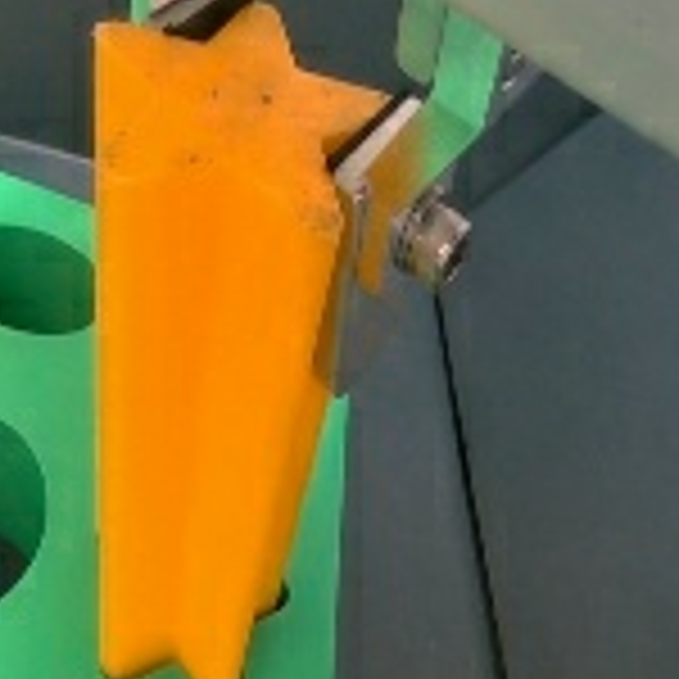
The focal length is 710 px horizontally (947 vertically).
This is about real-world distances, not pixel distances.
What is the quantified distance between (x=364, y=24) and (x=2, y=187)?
18.5cm

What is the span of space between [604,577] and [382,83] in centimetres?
20.4

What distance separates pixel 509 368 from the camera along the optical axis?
1.095 feet

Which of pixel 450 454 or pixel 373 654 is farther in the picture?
pixel 450 454

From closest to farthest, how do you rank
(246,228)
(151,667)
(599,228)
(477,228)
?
1. (246,228)
2. (151,667)
3. (599,228)
4. (477,228)

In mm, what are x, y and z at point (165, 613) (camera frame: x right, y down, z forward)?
(-40, 47, 155)

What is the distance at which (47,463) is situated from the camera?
19.4 centimetres

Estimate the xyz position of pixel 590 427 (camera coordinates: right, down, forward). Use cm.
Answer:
(10.0, 2.7, 29.8)

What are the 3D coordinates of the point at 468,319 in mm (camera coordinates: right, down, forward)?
(62, -7, 362)

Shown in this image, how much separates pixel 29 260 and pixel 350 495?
14.4 cm

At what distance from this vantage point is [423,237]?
0.109m

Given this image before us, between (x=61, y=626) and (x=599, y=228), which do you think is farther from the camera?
(x=599, y=228)

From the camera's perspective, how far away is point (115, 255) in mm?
107

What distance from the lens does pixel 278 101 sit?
11.6cm

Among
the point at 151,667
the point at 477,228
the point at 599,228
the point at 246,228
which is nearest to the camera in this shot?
the point at 246,228

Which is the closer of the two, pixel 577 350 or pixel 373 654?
pixel 373 654

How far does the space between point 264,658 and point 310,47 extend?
24.3 centimetres

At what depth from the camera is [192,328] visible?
115mm

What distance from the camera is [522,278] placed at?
0.355 meters

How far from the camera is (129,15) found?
33.5 centimetres

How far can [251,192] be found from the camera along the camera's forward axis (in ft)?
0.336

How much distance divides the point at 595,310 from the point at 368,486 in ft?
0.377

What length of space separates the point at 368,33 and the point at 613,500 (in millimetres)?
195
